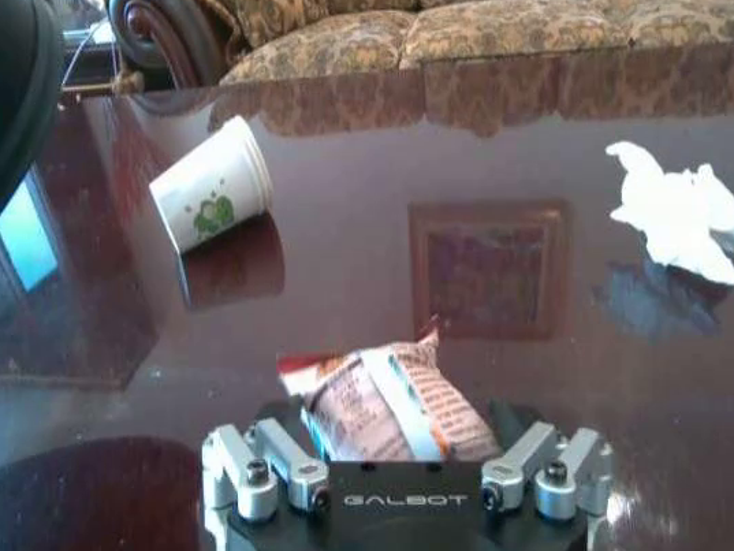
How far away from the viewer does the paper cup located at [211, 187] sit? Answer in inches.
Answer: I'd estimate 16.0 inches.
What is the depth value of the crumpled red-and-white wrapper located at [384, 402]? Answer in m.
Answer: It's roughly 0.200 metres from the lens.
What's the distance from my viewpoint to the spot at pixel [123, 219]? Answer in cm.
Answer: Maybe 50.0 centimetres.
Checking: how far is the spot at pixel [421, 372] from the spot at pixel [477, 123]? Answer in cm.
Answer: Straight line: 43.5 centimetres.
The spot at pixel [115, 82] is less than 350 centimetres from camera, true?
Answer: Yes
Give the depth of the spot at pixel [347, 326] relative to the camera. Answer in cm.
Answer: The camera is 32.7 centimetres from the spot at pixel [347, 326].
